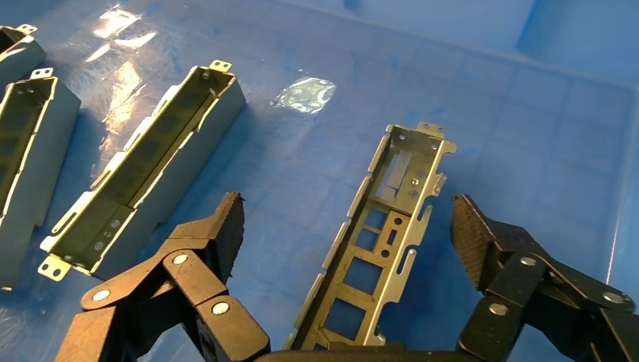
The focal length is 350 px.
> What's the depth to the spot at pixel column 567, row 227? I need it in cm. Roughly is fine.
Approx. 25 centimeters
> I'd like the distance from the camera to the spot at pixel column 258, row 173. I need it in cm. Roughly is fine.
Approx. 30 centimeters
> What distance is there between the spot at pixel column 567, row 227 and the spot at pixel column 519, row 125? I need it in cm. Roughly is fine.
Approx. 10 centimeters
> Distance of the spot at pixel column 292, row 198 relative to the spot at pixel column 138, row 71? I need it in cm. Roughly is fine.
Approx. 23 centimeters
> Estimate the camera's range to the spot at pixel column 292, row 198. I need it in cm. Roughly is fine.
Approx. 28 centimeters
